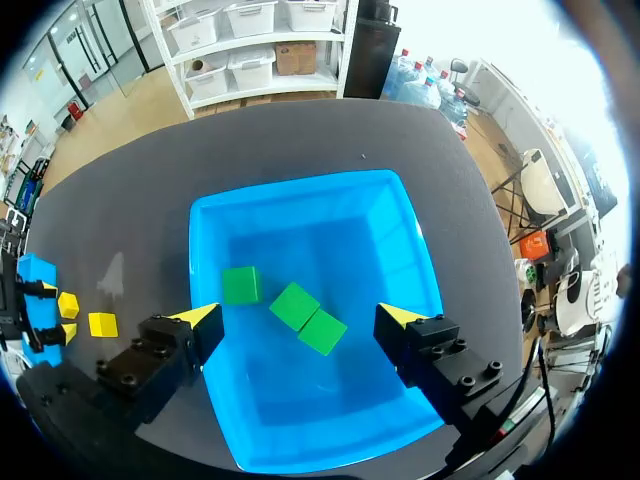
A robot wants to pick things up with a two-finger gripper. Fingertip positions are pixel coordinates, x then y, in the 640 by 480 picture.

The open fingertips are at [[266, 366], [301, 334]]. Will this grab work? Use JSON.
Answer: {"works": false, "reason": "finger_hits_object"}

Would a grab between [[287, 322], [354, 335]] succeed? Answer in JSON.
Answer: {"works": false, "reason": "finger_hits_object"}

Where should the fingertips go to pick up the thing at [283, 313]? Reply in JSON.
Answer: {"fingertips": [[287, 339], [327, 296]]}

